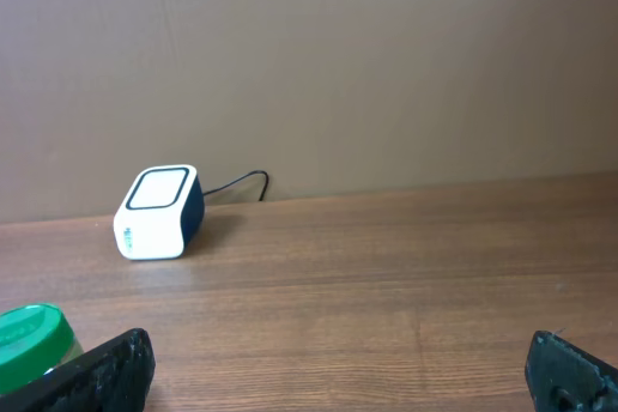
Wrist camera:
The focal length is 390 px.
**Question:** What is the projected distance from the fingertips to the jar along the approach direction?
A: 16.3 centimetres
B: 23.1 centimetres
C: 11.5 centimetres
**Answer:** C: 11.5 centimetres

**Question:** In the wrist view, how should the gripper be shifted to sit in line with the jar?
A: 21.2 centimetres left; 11.7 centimetres down
B: 21.2 centimetres right; 11.7 centimetres down
C: 21.2 centimetres left; 11.7 centimetres up
D: 21.2 centimetres right; 11.7 centimetres up
**Answer:** A: 21.2 centimetres left; 11.7 centimetres down

